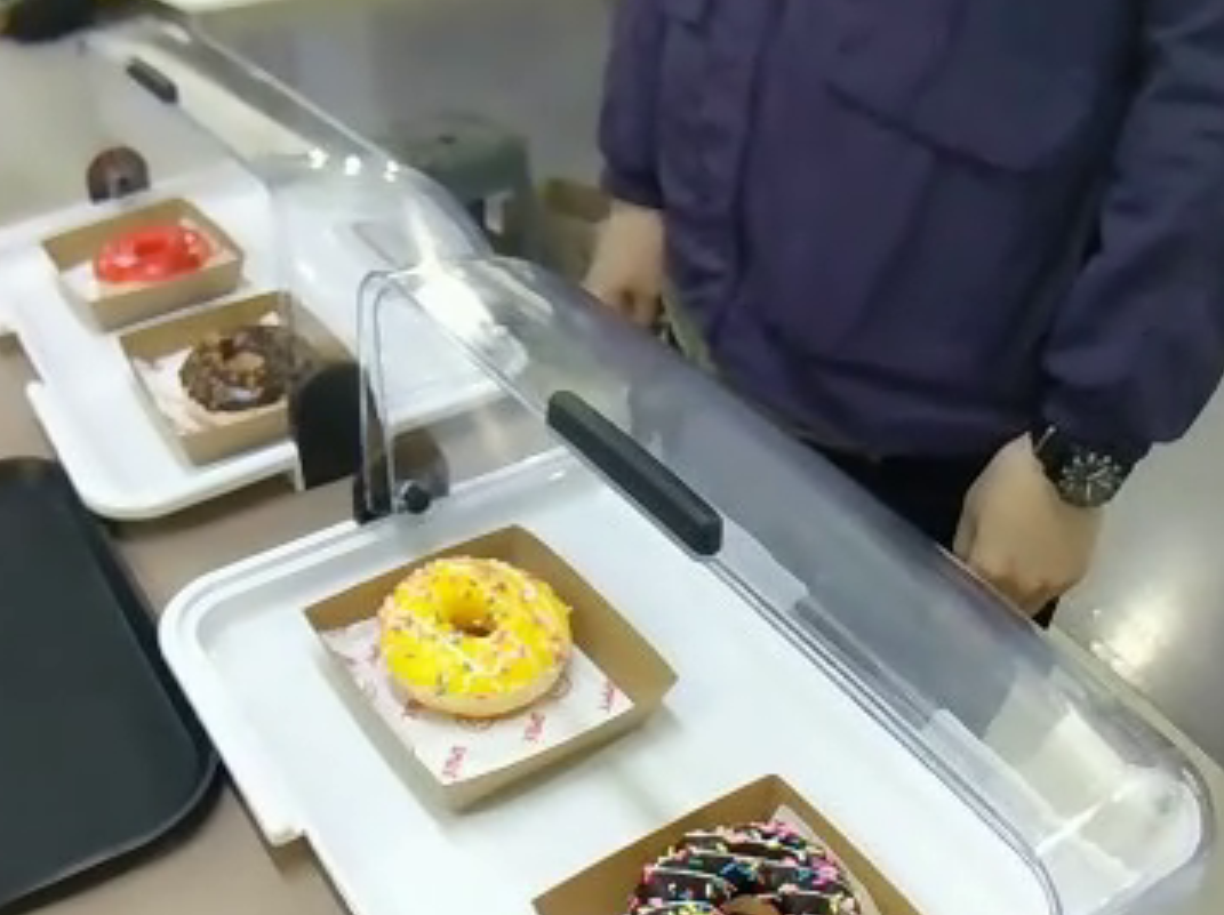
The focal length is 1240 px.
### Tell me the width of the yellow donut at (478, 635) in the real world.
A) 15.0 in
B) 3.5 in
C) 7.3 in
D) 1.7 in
B

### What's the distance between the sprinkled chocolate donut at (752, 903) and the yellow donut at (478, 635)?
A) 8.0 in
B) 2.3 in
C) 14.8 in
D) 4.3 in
A

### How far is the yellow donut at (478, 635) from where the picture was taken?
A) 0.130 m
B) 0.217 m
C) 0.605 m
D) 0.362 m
C

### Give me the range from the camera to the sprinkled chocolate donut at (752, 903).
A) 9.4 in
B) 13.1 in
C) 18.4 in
C

